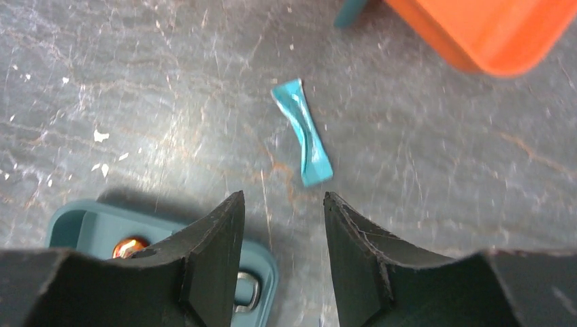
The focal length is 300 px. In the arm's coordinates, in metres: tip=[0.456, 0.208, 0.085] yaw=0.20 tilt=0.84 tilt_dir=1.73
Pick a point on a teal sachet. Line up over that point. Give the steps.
Teal sachet: at (303, 133)
Where the gripper would land: (281, 182)
Error right in the picture ≈ 0.016 m
Error up in the picture ≈ 0.037 m
Picture right, in the arm's axes = (cos(yaw), sin(yaw)) = (cos(0.20), sin(0.20)) = (0.980, 0.199)
Picture up, in the arm's axes = (-sin(yaw), cos(yaw)) = (-0.199, 0.980)
Move = error right * picture right + error up * picture up = 0.016 * (0.980, 0.199) + 0.037 * (-0.199, 0.980) = (0.008, 0.039) m
Goal = tip + move = (0.456, 0.208) + (0.008, 0.039) = (0.464, 0.247) m
Length of the move = sqrt(0.008^2 + 0.039^2) = 0.040 m
Already lined up (within 0.02 m)? 0.040 >= 0.02, so no
